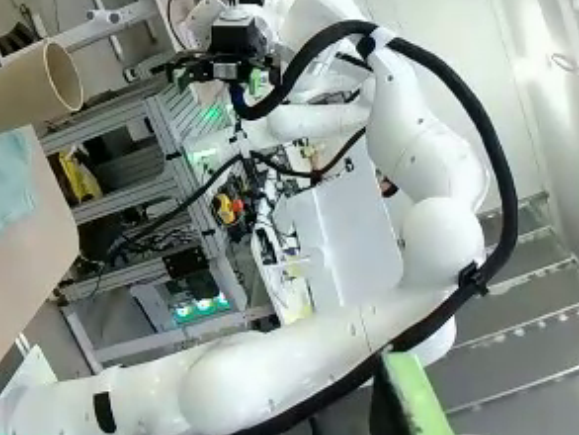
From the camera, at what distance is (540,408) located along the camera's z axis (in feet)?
12.69

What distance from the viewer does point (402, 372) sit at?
13.5cm

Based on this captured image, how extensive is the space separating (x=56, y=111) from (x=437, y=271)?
1.586 ft

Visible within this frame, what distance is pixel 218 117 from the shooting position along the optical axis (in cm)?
260.3

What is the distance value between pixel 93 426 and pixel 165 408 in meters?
0.10

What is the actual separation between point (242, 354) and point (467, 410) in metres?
3.48

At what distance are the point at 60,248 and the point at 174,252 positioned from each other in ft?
5.40

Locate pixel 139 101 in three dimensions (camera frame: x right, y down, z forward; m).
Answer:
(-0.520, -0.398, 2.432)

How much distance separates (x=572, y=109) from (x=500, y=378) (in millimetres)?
1723

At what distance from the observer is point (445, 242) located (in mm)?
853

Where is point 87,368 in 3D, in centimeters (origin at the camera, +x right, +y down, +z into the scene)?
(-79.7, 61.3, 276.0)

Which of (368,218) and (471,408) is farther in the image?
(471,408)

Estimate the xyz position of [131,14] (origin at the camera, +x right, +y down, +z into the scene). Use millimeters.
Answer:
(-515, -660, 2246)

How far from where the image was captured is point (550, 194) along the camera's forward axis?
17.656 feet

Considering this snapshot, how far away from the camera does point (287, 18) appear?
105.3 centimetres

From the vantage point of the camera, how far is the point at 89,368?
9.096 ft

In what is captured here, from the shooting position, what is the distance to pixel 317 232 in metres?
2.68

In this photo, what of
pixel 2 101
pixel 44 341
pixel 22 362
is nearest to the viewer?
pixel 2 101

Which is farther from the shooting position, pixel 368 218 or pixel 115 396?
pixel 368 218

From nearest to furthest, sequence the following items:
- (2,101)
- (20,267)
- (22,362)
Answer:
(2,101) < (20,267) < (22,362)

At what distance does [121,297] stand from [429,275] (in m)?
2.54

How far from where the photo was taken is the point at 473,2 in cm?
505.7

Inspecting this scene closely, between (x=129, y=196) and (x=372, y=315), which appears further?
(x=129, y=196)
